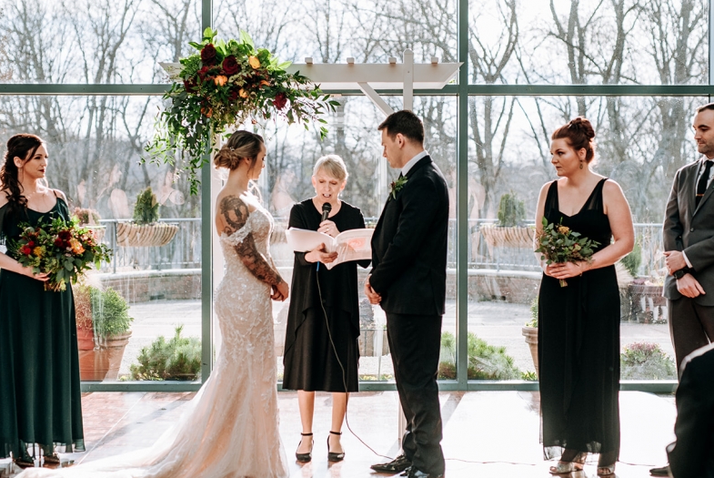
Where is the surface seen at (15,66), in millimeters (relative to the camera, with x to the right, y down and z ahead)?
(-2736, -1375, 6508)

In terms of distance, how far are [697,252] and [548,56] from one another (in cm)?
266

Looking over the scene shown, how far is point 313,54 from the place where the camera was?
669 cm

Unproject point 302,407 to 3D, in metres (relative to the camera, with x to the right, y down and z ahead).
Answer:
(-0.31, 0.96, 4.76)

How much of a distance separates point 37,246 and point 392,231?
72.8 inches

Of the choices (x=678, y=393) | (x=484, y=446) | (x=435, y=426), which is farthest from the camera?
(x=484, y=446)

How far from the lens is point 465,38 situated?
261 inches

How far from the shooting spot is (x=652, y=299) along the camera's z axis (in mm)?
6763

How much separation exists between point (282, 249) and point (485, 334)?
1.75m

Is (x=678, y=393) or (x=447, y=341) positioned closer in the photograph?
(x=678, y=393)

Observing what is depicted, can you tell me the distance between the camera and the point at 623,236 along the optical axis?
4393 millimetres

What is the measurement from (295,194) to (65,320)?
2.63 meters

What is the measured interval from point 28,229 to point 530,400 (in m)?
3.88

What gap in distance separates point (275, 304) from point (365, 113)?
1702 millimetres

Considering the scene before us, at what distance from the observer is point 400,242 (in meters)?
4.16

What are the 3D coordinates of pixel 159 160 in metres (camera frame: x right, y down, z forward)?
(-1.58, -0.63, 6.60)

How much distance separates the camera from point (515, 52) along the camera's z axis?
22.0ft

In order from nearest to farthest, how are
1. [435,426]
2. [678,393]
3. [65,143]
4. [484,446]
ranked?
1. [678,393]
2. [435,426]
3. [484,446]
4. [65,143]

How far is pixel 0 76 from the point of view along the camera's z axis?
21.3 ft

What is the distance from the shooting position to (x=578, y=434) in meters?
4.43

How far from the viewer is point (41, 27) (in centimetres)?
653

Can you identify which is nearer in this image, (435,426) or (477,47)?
(435,426)
